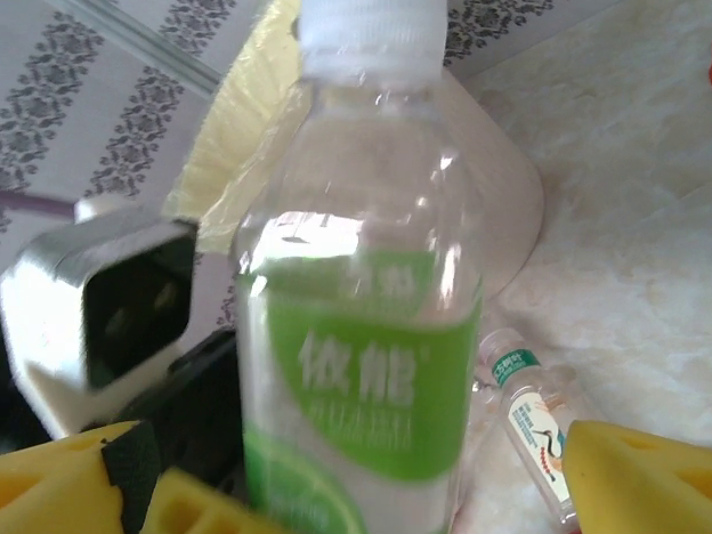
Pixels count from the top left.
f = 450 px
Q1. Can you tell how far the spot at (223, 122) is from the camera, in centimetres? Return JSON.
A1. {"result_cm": 50.3}

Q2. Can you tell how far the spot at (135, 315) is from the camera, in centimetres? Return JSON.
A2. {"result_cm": 13.0}

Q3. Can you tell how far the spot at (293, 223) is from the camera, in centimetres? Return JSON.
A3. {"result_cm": 9.6}

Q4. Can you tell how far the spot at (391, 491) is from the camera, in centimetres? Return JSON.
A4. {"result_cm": 10.3}

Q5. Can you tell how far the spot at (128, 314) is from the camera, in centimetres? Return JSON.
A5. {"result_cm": 12.7}

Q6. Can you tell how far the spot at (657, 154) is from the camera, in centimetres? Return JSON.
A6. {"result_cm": 39.6}

